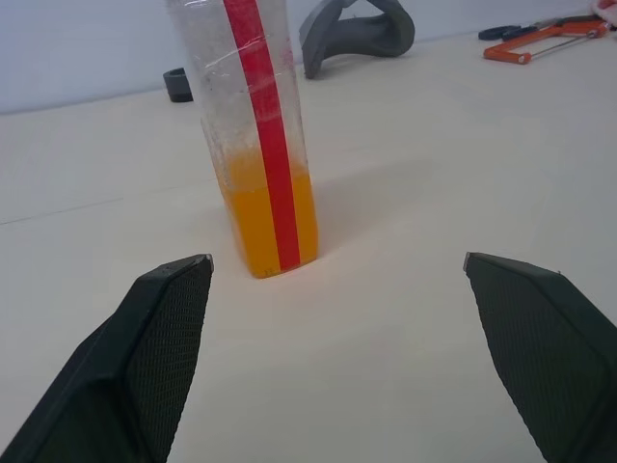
The surface at (167, 370) has a depth from the camera of 7.1 centimetres.
Between the surface at (598, 340) and the surface at (506, 335), the nearer to the camera turns out to be the surface at (598, 340).
Seen from the camera, the surface at (502, 68) lies at a depth of 49.4 centimetres.
The estimated depth of the surface at (563, 440) from the camera is 6.6 centimetres.
Measured from the camera, the surface at (339, 256) is 21.9 centimetres away.
The estimated distance from the surface at (254, 285) to the surface at (598, 340) is 16.6 centimetres.
